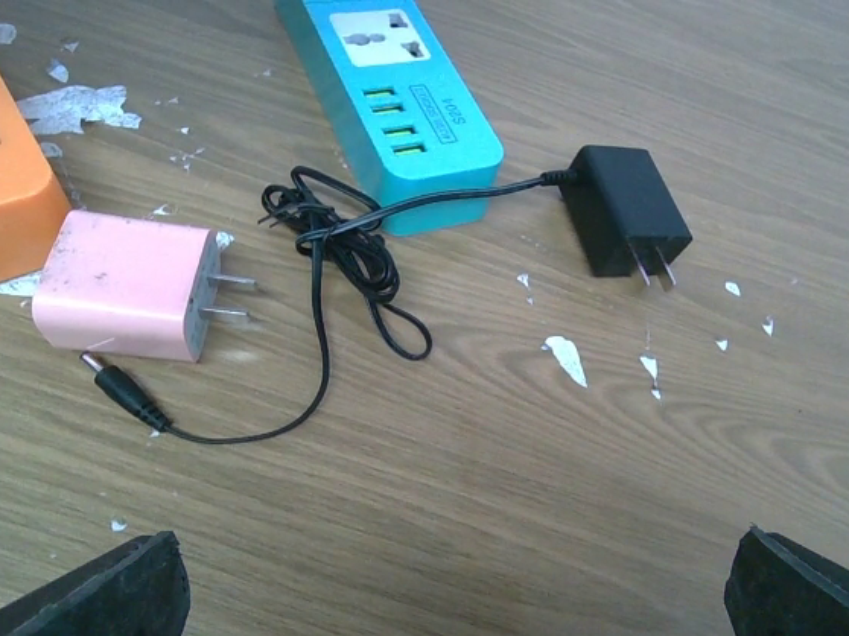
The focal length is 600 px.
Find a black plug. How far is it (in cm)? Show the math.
Position in the image: (626, 216)
Opposite edges: (598, 146), (650, 276)
Apparent span = sqrt((650 - 598)^2 + (276 - 146)^2) = 140 px
Actual span: about 5.7 cm
Distance = focal length * actual span / apparent span = 600 * 5.7 / 140 = 24.4 cm
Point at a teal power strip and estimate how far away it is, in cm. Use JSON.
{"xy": [416, 136], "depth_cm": 22.1}
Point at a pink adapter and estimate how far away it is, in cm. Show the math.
Position in the image: (128, 288)
Opposite edges: (134, 355), (153, 221)
Apparent span = sqrt((153 - 134)^2 + (355 - 221)^2) = 135 px
Actual span: about 4.2 cm
Distance = focal length * actual span / apparent span = 600 * 4.2 / 135 = 18.7 cm
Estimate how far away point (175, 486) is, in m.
0.177
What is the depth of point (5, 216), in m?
0.175
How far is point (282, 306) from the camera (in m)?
0.212
